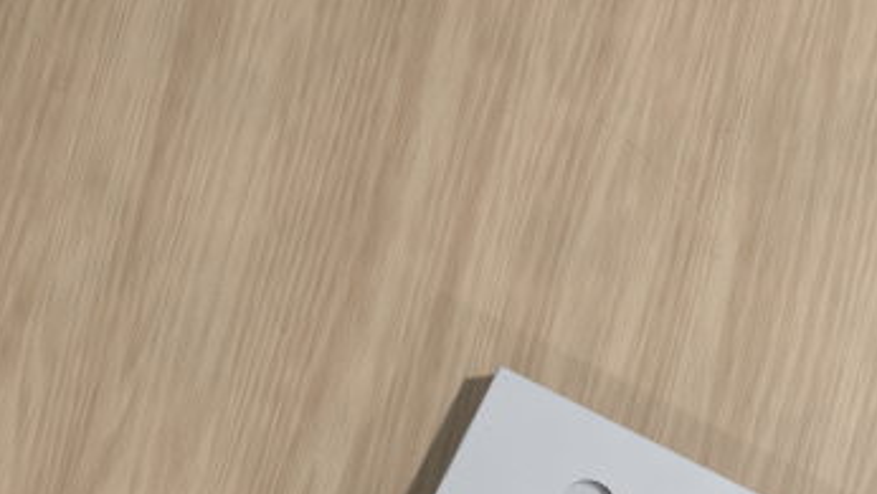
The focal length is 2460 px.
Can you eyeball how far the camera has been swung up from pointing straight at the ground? approximately 11 degrees
